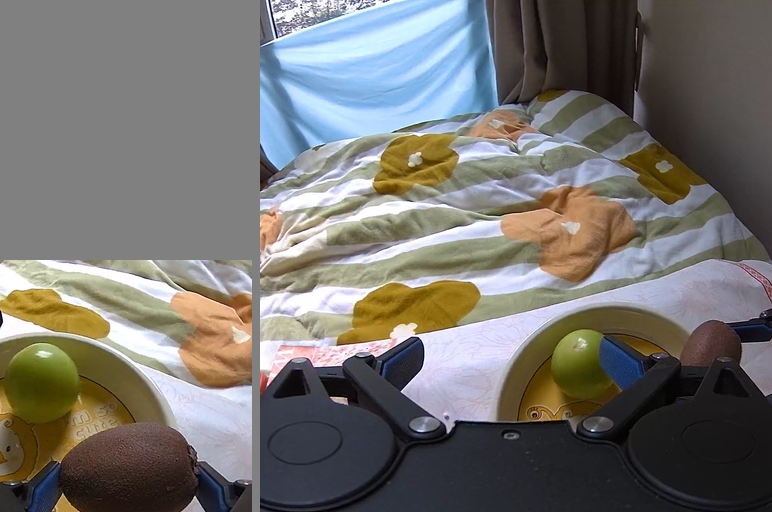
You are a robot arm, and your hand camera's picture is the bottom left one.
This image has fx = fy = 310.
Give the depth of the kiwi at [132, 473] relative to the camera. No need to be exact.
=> 11 centimetres
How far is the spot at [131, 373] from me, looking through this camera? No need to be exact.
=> 22 centimetres
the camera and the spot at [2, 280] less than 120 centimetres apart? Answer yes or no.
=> yes
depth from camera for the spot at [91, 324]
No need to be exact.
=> 53 centimetres
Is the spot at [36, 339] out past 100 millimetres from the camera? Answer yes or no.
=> yes
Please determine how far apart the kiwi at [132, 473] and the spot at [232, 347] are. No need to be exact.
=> 45 centimetres
